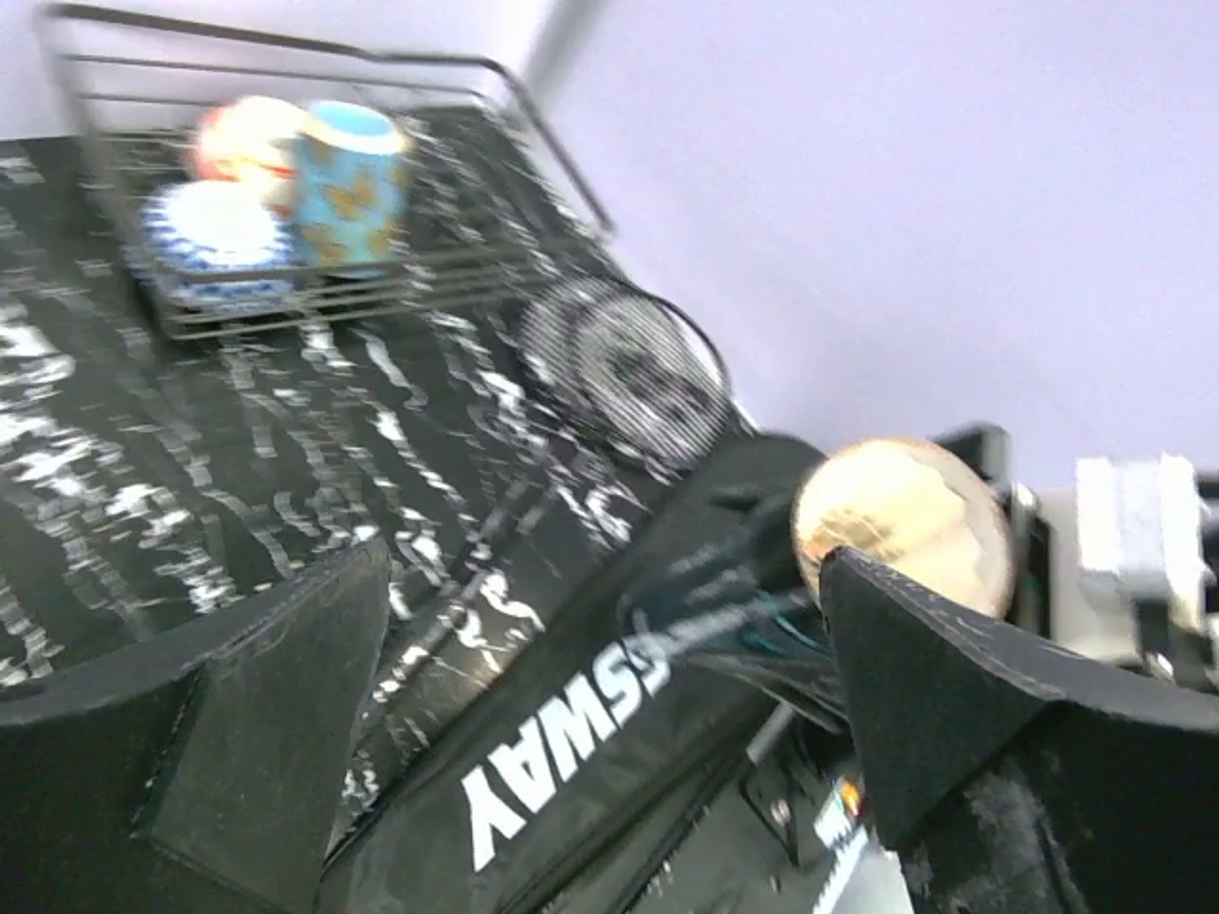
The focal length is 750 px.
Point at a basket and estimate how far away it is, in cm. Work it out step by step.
Location: (505, 218)
Edges: (84, 165), (607, 234)
Size in pixels = sqrt((607 - 84)^2 + (234 - 165)^2) = 528 px
Actual size ≈ 52.3 cm
Depth = focal length * actual size / size in pixels = 750 * 52.3 / 528 = 74.3 cm
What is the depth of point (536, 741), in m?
0.54
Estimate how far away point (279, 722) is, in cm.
10.1
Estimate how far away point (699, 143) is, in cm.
83.3
